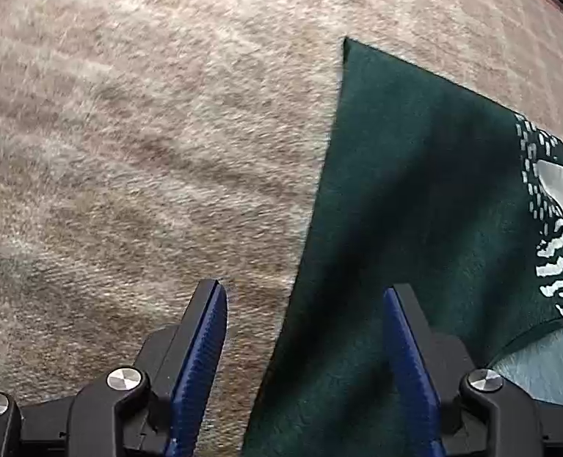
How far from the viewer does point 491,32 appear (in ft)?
0.953

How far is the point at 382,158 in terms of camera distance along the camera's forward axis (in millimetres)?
186

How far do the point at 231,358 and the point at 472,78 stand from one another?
22.1cm

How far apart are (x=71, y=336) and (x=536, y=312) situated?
0.185m

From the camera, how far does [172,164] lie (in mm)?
159

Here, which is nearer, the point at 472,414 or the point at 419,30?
the point at 472,414

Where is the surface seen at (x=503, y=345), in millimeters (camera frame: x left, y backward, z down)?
(-92, -170, 51)

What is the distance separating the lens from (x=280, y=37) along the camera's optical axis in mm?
201

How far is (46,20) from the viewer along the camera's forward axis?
0.512 feet

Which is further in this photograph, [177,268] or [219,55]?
[219,55]

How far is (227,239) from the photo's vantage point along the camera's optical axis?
15.7 centimetres

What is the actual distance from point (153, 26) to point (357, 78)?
0.097 meters

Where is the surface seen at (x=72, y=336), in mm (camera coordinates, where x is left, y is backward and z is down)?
(64, -126, 34)

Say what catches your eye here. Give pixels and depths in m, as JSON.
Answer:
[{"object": "folded green garment", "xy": [403, 230], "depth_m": 0.178}]

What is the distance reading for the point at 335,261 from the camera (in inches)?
6.48

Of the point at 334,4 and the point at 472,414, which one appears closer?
the point at 472,414

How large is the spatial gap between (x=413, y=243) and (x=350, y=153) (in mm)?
45

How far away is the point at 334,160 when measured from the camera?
18.3cm
